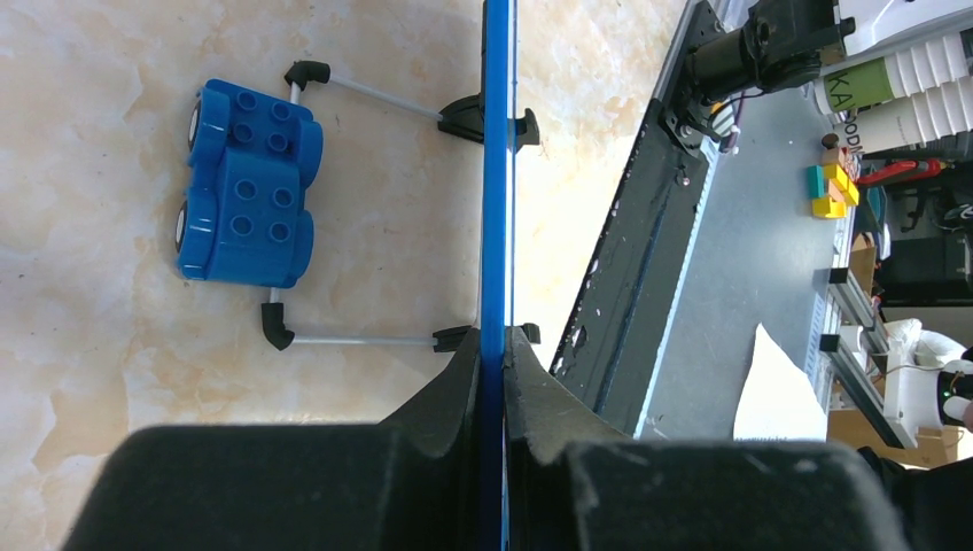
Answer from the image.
### What's the lateral misalignment of the blue toy brick car at (x=244, y=224) relative to the jaws?
Options: 4.3 inches to the left | 4.3 inches to the right
4.3 inches to the left

### Along the tool's pointing axis, how far past the tip is the blue toy brick car at (x=244, y=224)?
Options: 3.0 inches | 1.5 inches | 0.7 inches
3.0 inches

